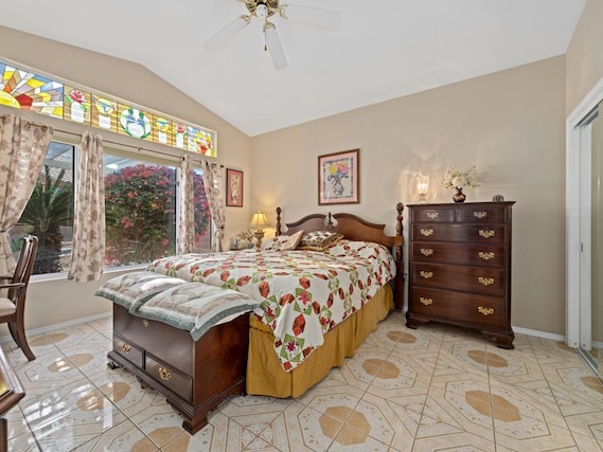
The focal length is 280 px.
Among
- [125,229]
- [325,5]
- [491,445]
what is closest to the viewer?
[491,445]

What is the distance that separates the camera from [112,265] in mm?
3473

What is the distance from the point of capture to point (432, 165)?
3439 millimetres

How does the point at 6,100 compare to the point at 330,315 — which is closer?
the point at 330,315

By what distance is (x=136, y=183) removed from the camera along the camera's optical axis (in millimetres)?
3672

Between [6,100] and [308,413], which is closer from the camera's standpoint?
[308,413]

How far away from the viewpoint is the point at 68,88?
3.01 m

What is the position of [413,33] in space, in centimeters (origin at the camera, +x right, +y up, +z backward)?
(108, 187, -271)

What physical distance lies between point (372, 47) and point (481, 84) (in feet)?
4.39

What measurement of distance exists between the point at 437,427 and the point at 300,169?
3679mm

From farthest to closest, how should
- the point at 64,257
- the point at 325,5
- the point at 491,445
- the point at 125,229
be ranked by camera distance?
the point at 125,229 > the point at 64,257 > the point at 325,5 > the point at 491,445

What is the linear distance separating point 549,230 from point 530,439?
2131 mm

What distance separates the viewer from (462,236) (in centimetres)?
281

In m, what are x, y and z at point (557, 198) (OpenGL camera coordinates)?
(2.53, 0.27, -2.83)

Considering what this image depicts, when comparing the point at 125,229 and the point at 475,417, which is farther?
the point at 125,229

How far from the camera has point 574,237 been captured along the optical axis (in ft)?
8.63

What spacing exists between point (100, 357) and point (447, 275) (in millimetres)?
3343

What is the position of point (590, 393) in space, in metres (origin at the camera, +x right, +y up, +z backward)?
(1.97, -1.14, -1.97)

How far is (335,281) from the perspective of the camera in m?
2.19

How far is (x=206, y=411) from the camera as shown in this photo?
5.22ft

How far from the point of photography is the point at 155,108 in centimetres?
375

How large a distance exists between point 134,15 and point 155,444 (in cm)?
361

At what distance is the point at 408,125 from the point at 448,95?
20.5 inches
